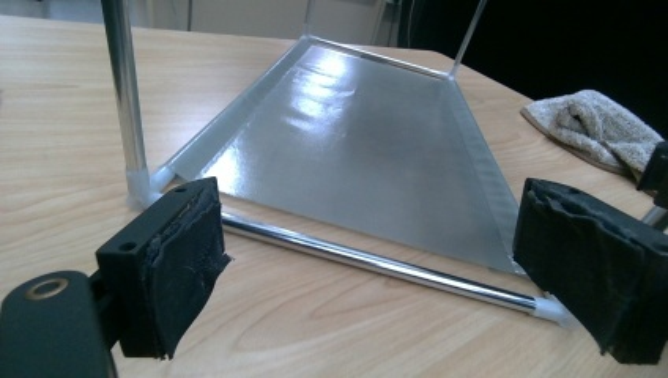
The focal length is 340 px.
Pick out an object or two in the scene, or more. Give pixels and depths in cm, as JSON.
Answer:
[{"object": "cloth", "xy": [599, 128], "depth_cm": 42.4}]

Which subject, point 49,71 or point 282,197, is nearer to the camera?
point 282,197

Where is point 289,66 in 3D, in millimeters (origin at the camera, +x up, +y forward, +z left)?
(164, 457, 59)

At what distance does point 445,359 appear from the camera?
0.17m

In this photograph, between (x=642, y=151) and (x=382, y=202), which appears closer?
(x=382, y=202)

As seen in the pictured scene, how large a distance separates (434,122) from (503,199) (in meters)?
0.15

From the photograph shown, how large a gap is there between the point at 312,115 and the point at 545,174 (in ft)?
0.86

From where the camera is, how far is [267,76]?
0.41m

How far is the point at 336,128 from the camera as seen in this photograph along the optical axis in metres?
0.35

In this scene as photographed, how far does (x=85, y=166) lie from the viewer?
222mm

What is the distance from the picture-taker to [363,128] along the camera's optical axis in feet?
1.18

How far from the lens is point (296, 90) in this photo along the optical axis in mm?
401

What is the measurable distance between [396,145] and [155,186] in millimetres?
224

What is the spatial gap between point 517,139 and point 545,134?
7.0cm

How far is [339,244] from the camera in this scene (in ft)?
0.69

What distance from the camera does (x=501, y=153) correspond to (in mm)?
388

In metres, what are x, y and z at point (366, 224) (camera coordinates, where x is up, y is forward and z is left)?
(-0.025, 0.239, -0.023)
